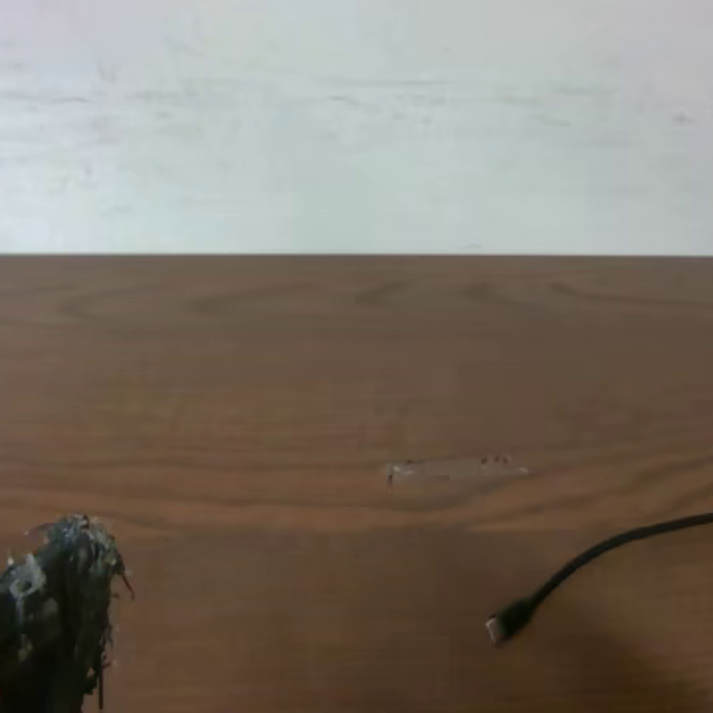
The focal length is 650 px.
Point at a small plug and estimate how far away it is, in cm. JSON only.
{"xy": [508, 622], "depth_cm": 27.8}
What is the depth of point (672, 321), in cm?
51.9
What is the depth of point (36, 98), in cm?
53.0
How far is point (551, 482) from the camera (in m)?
0.355
